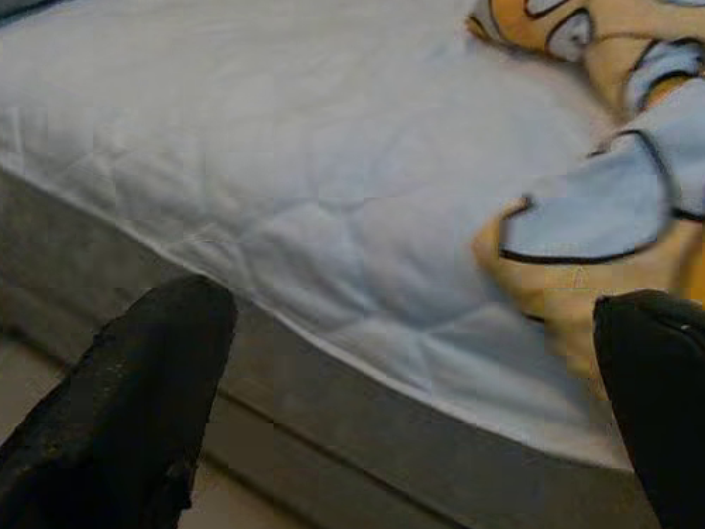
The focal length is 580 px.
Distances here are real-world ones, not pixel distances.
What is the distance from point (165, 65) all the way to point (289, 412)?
427 millimetres

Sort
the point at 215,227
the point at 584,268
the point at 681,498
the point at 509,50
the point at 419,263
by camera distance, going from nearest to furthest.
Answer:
the point at 681,498
the point at 584,268
the point at 419,263
the point at 215,227
the point at 509,50

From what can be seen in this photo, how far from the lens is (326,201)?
1.522 ft

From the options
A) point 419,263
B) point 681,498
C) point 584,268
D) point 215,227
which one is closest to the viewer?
point 681,498

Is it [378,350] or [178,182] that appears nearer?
[378,350]

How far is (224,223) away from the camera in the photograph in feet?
1.612

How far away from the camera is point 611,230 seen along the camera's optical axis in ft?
1.142

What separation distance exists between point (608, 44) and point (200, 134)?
36.5 centimetres

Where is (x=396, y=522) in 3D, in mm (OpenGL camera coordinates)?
(44, -258, -574)

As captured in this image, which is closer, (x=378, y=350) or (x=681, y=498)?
(x=681, y=498)

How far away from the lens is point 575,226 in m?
0.355

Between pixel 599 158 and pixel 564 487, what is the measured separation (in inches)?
8.55

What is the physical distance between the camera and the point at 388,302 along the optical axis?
16.47 inches

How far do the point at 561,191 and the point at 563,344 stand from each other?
10.1 centimetres

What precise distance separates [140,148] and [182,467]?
53.6cm

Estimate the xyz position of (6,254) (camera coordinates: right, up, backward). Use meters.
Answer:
(-0.482, 0.013, -0.815)

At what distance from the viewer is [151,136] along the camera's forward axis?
571 millimetres

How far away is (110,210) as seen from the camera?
556 millimetres

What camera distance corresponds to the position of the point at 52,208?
61.8 cm

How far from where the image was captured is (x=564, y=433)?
0.352 meters

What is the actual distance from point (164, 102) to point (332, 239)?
285 mm

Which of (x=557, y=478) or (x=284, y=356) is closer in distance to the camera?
(x=557, y=478)

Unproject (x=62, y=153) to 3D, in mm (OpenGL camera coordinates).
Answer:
(-298, 114, -601)
